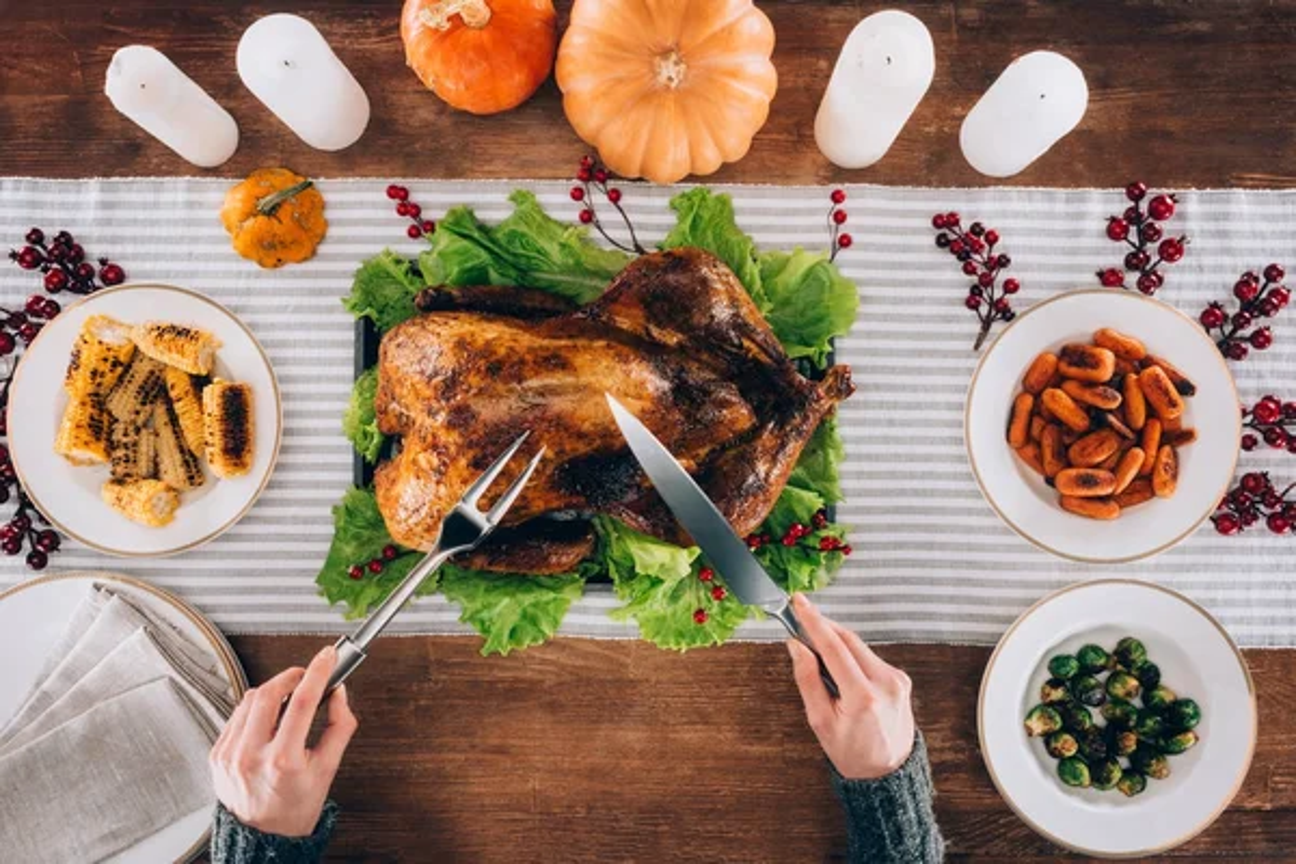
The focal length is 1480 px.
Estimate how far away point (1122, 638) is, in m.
1.213
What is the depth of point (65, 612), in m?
1.207
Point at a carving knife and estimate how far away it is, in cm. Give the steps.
Position in the image: (711, 530)
Endpoints: (605, 394), (837, 694)
Size in the image = √((837 − 605)² + (694 − 394)²) = 379 px
Real size ≈ 26.9 cm
Depth = focal length × real size / size in the image = 1480 × 26.9 / 379 = 105.0 cm
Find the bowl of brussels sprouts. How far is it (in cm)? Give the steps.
Position in the image: (1117, 718)
Endpoints: (1020, 618), (1215, 817)
Size in the image = √((1215 − 1020)² + (817 − 618)²) = 279 px
Real size ≈ 22.6 cm
Depth = focal length × real size / size in the image = 1480 × 22.6 / 279 = 119.9 cm
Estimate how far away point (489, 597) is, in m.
1.136
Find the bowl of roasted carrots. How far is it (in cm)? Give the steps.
Position in the image: (1102, 426)
Endpoints: (968, 400), (1236, 450)
Size in the image = √((1236 − 968)² + (450 − 400)²) = 273 px
Real size ≈ 21.5 cm
Depth = focal length × real size / size in the image = 1480 × 21.5 / 273 = 116.6 cm
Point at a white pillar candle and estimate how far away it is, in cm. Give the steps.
Position in the image: (873, 87)
Endpoints: (837, 163), (910, 16)
Size in the image = √((910 − 837)² + (163 − 16)²) = 164 px
Real size ≈ 12.5 cm
Depth = focal length × real size / size in the image = 1480 × 12.5 / 164 = 112.8 cm
